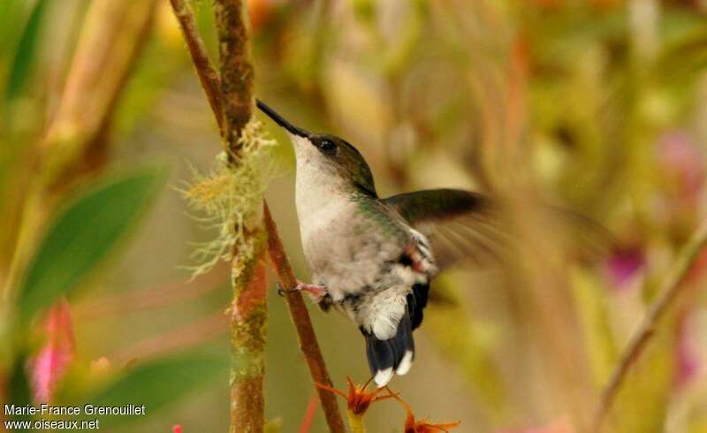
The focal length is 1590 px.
**how about the pale lichen on branch at pixel (232, 199), is it farther than 20cm from the camera**
yes

**How far is the point at (125, 222) from me, looking through this camera, in cm?**
~39.3cm

**So how far away from us is the point at (368, 254) in this picture, in cm?**
~56.1cm

**the depth at the point at (308, 160), in cm?**
~55.6cm

**How far is the pale lichen on branch at pixel (232, 199) from the point at (352, 213), in cm?**
~16.6cm

**How far from the camera would you say the point at (352, 213) is, in cm?**
~56.9cm

